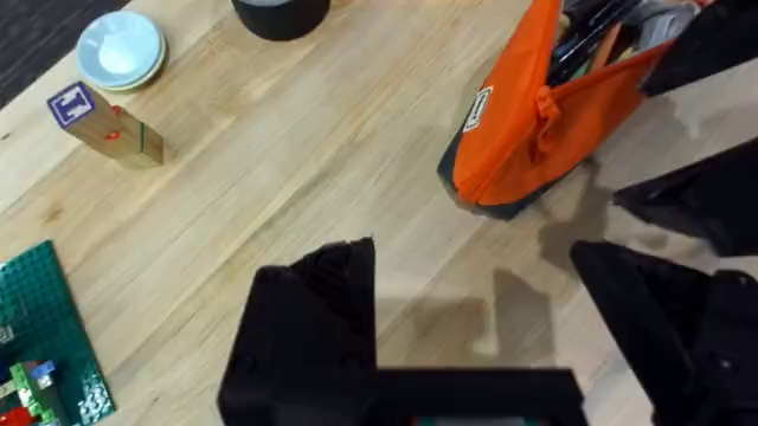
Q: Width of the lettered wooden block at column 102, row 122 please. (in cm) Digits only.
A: 3.9
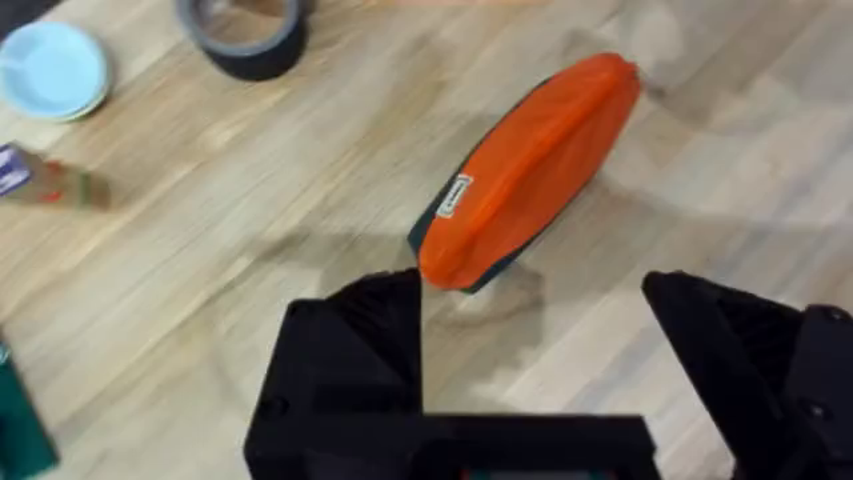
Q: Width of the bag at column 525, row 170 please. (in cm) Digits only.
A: 8.9
